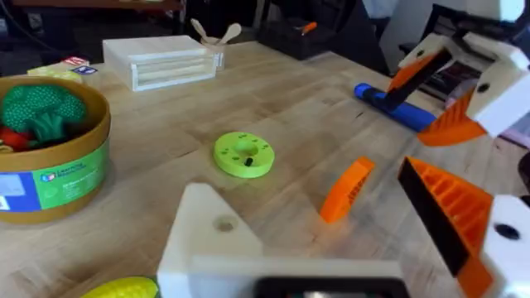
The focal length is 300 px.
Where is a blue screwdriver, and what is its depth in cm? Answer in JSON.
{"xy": [395, 106], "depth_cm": 40.5}
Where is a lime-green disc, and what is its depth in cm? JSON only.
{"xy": [243, 154], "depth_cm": 46.3}
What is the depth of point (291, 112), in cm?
62.0
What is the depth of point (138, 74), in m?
0.55
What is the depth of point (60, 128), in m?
0.33
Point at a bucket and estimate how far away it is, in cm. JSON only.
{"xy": [50, 165], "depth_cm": 26.5}
